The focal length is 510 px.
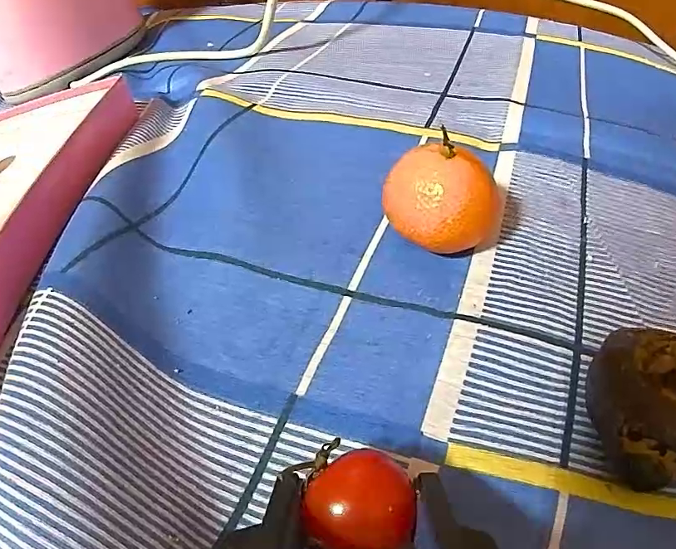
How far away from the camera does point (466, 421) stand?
13.4cm

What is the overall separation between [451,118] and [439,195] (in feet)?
0.34

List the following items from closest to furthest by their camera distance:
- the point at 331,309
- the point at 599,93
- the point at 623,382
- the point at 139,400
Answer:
the point at 623,382
the point at 139,400
the point at 331,309
the point at 599,93

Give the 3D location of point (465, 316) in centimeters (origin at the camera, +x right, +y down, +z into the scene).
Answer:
(4.1, 1.3, 16.0)

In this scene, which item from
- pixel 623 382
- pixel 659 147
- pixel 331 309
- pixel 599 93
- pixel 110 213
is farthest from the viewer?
pixel 599 93

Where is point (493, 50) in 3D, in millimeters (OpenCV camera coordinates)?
(101, -153, 308)

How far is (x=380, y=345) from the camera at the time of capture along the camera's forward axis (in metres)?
0.15

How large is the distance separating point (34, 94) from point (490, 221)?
376mm

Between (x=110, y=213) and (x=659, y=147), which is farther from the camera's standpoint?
(x=659, y=147)

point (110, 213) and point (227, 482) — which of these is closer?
point (227, 482)

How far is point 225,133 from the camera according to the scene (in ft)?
0.81

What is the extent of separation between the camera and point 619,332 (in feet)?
0.43

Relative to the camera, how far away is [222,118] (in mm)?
256

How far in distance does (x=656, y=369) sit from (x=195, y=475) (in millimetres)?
125

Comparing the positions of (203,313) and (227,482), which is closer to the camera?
(227,482)

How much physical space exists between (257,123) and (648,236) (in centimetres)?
19.2

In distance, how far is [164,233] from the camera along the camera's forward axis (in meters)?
0.20

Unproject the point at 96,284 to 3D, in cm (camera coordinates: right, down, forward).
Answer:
(-8.2, 0.1, 16.1)

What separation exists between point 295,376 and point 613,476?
0.10 m

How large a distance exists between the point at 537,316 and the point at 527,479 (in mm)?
58

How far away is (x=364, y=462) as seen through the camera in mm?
108

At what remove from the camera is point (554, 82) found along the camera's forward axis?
0.27 m

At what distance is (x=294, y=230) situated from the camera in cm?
19.6
